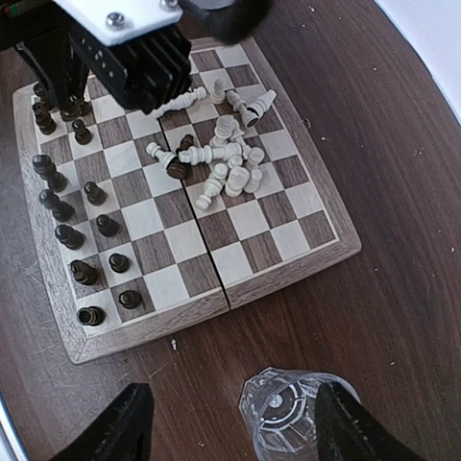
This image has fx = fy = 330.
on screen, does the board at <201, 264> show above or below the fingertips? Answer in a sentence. The board at <201, 264> appears above the fingertips in the 2D image.
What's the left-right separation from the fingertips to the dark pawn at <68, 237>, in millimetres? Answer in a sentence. Relative to the jaws, the side-to-side position of the dark pawn at <68, 237> is 124 mm to the left.
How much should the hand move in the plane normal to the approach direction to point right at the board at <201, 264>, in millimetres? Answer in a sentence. To line the gripper up with the board at <201, 264> in its own frame, it should move 25 mm to the left and 50 mm down.
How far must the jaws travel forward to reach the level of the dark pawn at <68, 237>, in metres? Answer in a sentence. The gripper's remaining advance to be level with the dark pawn at <68, 237> is 0.143 m.
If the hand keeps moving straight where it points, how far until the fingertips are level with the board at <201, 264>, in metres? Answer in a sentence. The approach-axis offset between the TCP and the board at <201, 264> is 0.173 m.
